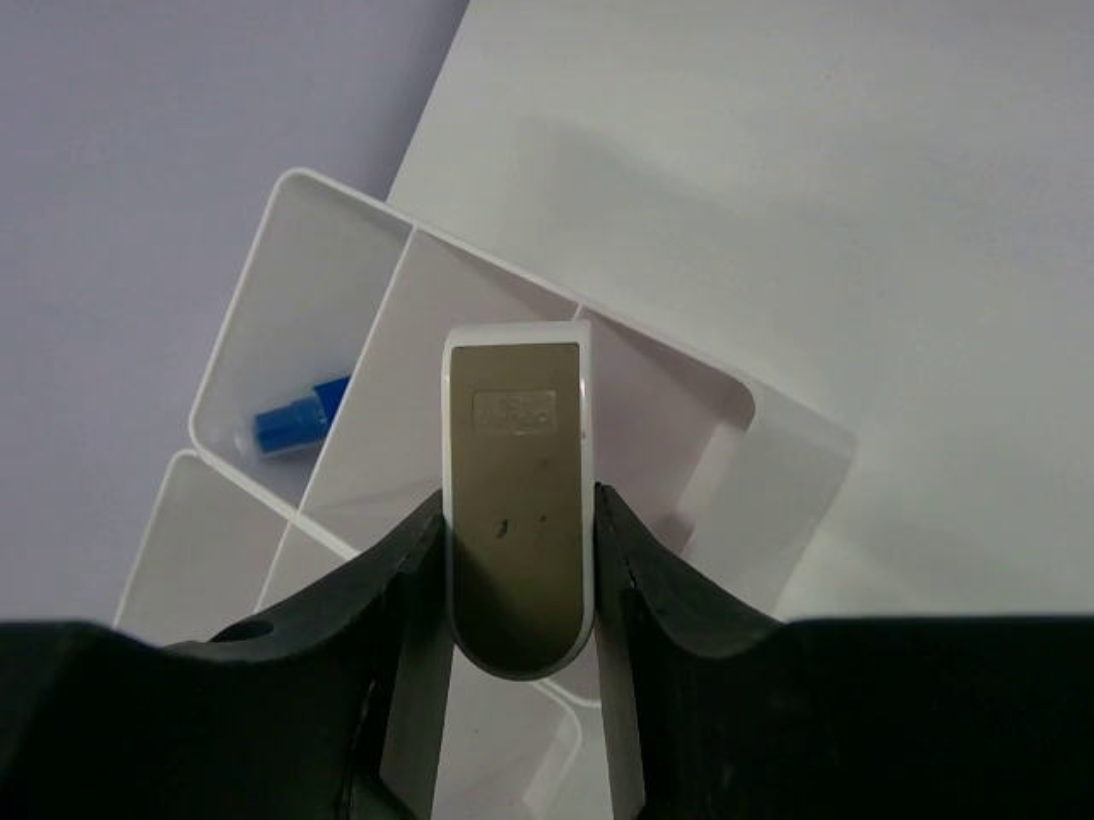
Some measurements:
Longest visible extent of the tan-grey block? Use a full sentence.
In real life, the tan-grey block is about 2.5 inches long.
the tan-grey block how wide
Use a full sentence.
Edge to edge, the tan-grey block spans 1.1 inches.
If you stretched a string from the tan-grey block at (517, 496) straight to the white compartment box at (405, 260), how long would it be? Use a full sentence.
Measured in 3D, the distance from the tan-grey block to the white compartment box is 3.9 inches.
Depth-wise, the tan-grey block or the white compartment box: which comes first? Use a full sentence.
In this photo, of the tan-grey block and the white compartment box, the one closer to the camera is the tan-grey block.
